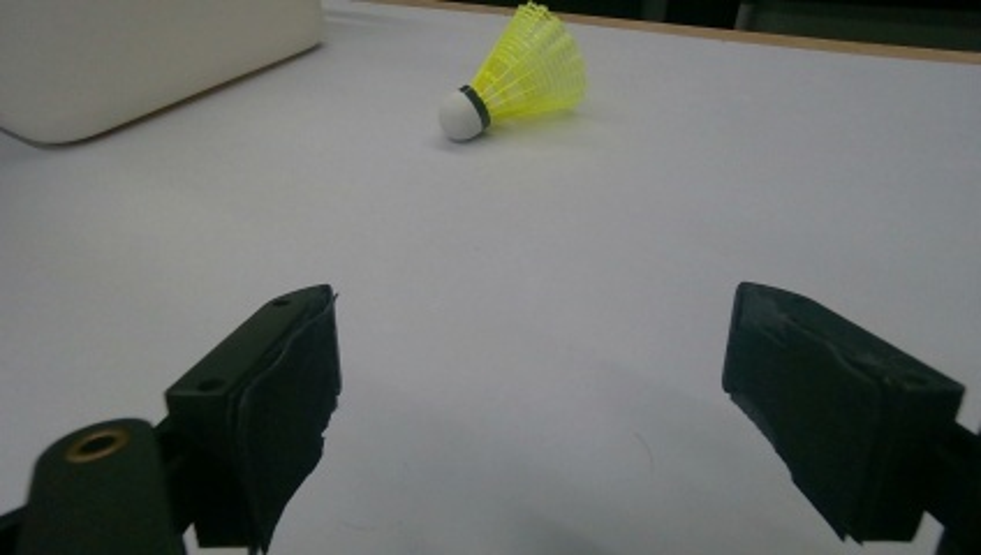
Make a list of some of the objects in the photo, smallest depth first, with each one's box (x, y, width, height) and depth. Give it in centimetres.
yellow badminton shuttlecock: [440, 2, 145, 139], 27.9 cm
white plastic box: [0, 0, 324, 143], 29.3 cm

